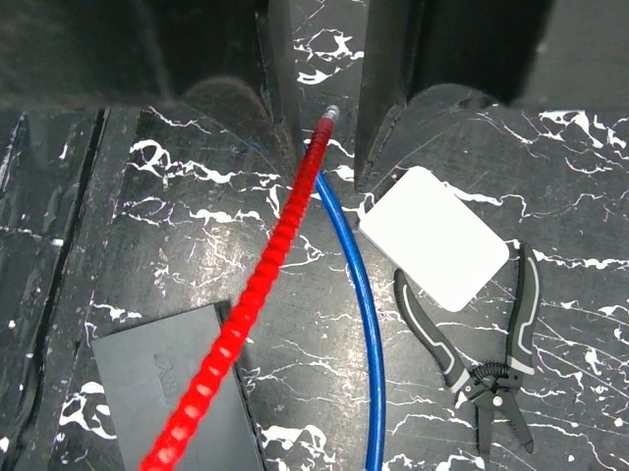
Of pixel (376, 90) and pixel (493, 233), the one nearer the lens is pixel (376, 90).
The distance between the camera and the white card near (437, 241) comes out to 326 mm.
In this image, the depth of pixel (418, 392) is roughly 343 mm.
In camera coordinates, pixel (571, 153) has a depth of 349 mm.
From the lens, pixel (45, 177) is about 362 mm away.
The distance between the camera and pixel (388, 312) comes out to 347 mm.
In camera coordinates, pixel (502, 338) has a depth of 343 mm.
